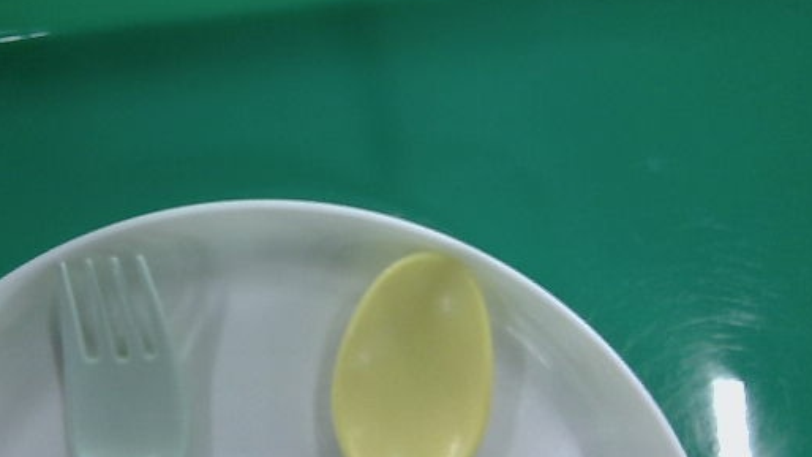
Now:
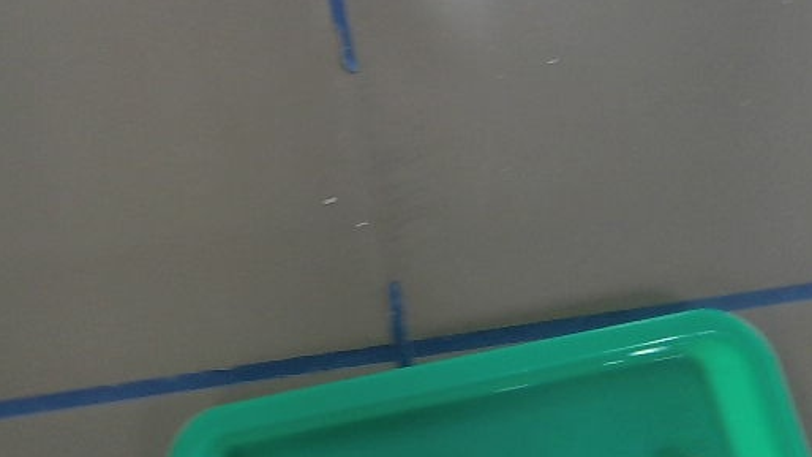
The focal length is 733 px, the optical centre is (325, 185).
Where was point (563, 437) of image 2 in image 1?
[581, 120]
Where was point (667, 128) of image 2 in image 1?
out of view
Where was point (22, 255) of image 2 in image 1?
out of view
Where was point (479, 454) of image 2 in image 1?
[362, 147]
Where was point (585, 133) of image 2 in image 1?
out of view
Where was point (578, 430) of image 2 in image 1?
[624, 108]
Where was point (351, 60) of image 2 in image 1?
out of view
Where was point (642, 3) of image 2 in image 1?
out of view
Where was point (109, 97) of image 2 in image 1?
out of view
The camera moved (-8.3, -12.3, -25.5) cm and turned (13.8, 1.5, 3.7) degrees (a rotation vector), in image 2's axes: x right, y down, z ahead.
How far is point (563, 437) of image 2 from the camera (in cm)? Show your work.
Match in image 1: (581, 120)
Lens distortion: small
Corrected for the turn = (581, 120) rotated by (-13.8, -1.5, -3.7) degrees = (562, 281)
Parallax in y = 281 - 437 = -156 px
Pixels from centre = 281 - 185 = 96 px
Depth = (focal length × move down - pixels from centre × move ahead) / parallax = (733 × (-12.3) - 96 × (-25.5)) / (-156) = (-9015.9 - (-2448)) / (-156) = -6567.9 / (-156) = 42.1 cm
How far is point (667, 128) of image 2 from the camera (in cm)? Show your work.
Match in image 1: out of view, so can't triangulate
Estimated depth ≈ 45.9 cm
